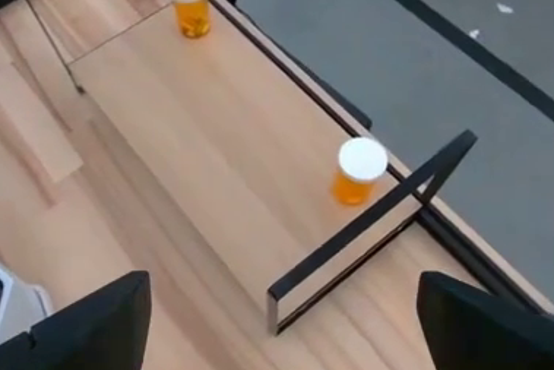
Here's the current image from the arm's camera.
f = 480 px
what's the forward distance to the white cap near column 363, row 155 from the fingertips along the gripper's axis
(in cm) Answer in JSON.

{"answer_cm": 33.1}

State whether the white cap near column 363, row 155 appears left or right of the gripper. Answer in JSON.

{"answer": "right"}

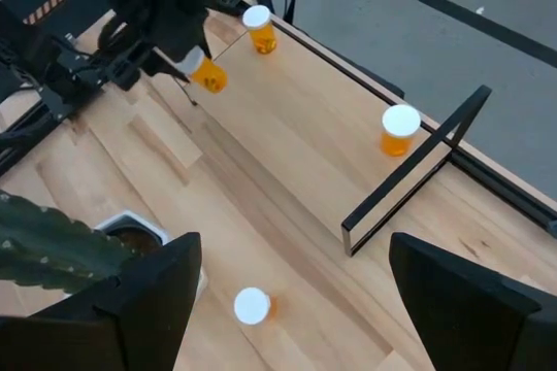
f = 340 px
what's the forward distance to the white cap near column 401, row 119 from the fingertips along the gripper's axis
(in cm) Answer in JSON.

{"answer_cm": 31.8}

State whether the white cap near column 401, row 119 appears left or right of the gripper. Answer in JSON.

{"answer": "right"}

